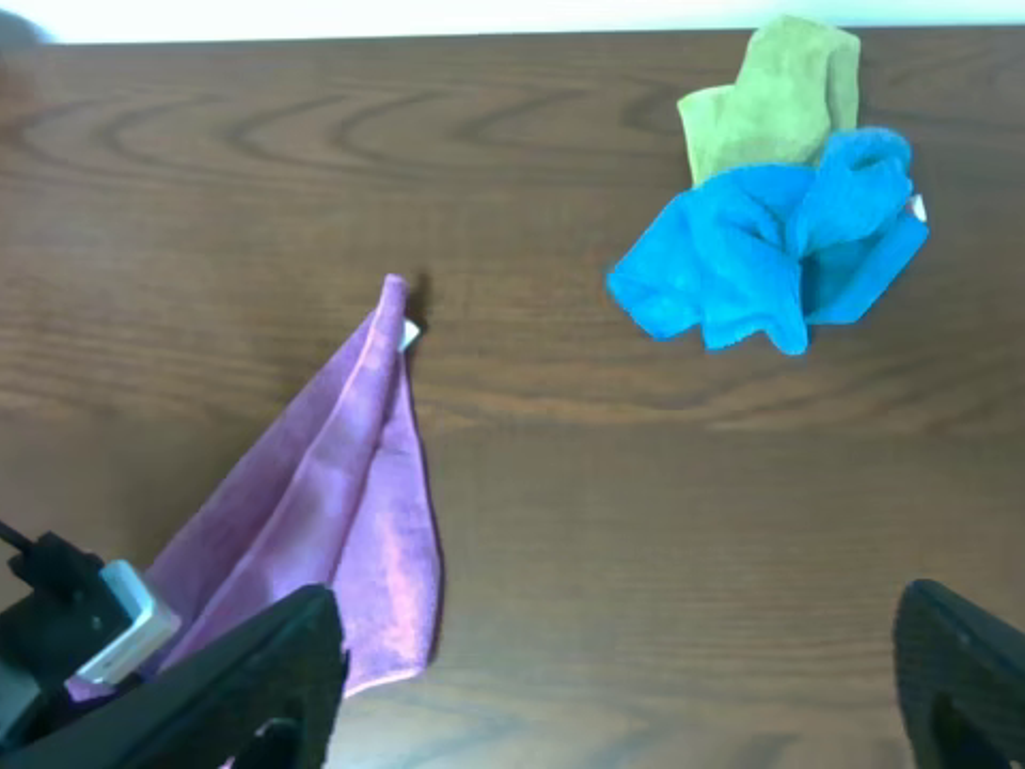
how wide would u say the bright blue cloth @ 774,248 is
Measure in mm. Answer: 125 mm.
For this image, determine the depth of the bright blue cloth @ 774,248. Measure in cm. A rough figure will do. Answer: 44 cm.
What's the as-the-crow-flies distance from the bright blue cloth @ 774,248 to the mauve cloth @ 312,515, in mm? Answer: 341 mm.
